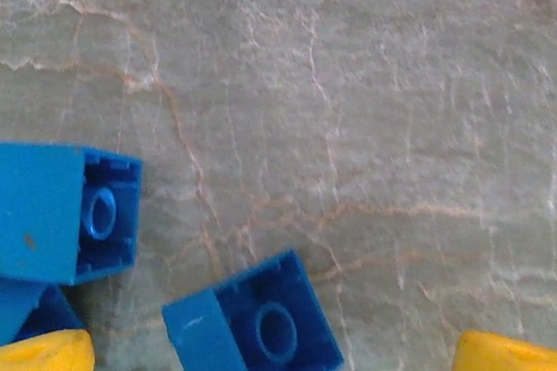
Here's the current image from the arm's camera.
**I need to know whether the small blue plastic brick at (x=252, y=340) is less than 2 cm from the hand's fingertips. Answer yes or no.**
yes

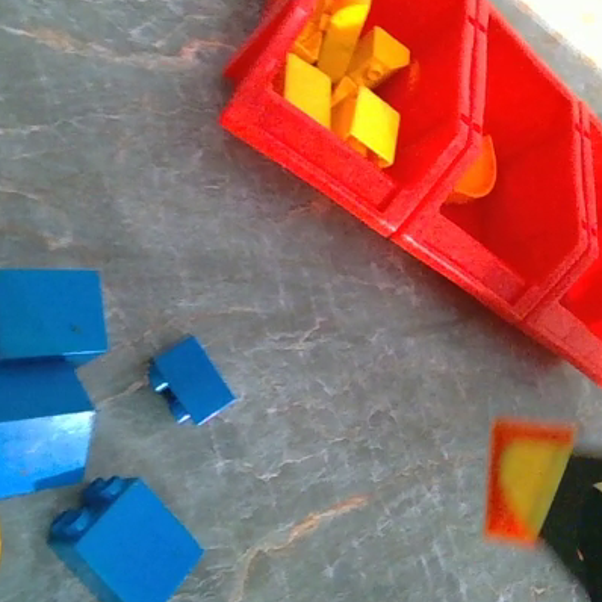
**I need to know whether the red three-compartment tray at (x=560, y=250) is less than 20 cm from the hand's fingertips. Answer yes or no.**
no

